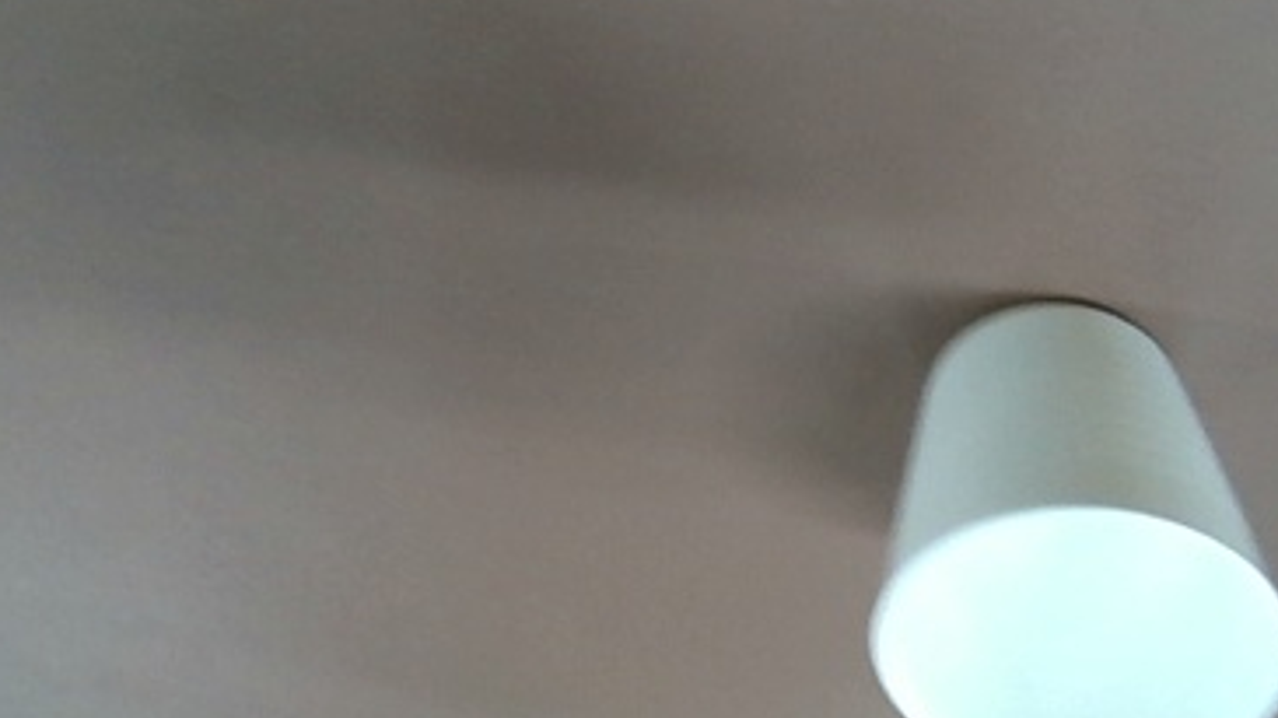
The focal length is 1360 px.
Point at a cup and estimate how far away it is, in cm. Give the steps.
Position in the image: (1076, 551)
Edge pixels: (869, 649), (1225, 477)
Apparent size = √((1225 − 869)² + (649 − 477)²) = 395 px
Physical size ≈ 7.5 cm
Distance from the camera = focal length × physical size ÷ apparent size = 1360 × 7.5 ÷ 395 = 25.8 cm
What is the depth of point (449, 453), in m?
0.362
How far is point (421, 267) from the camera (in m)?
0.329
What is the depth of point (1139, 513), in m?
0.235
